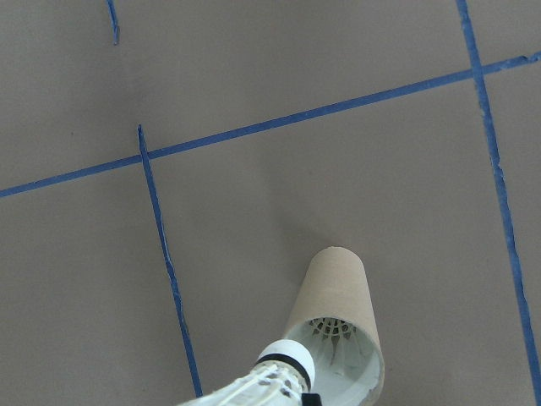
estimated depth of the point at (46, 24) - 20.2 inches
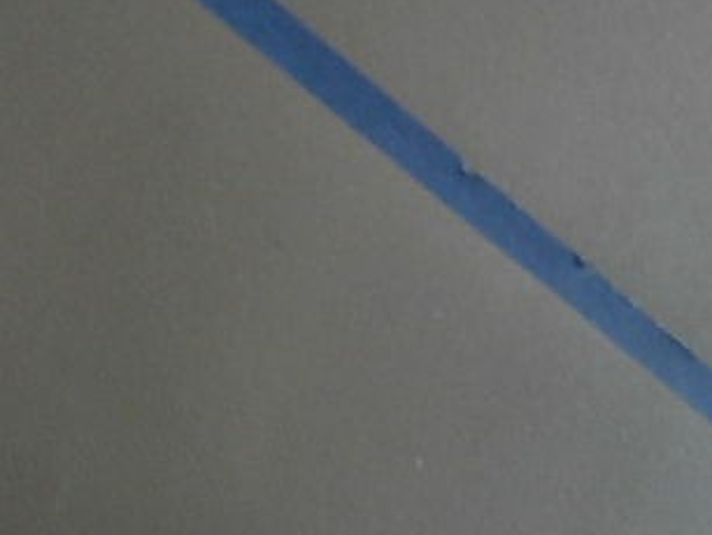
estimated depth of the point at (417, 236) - 8.3 inches
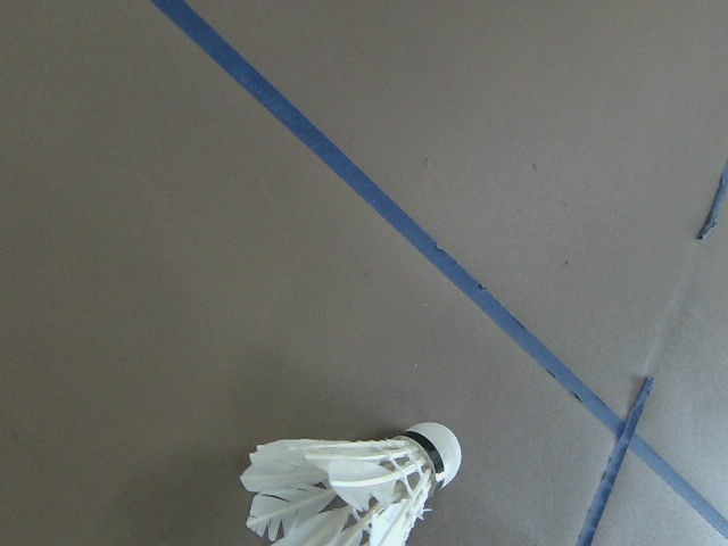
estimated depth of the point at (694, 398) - 14.0 inches
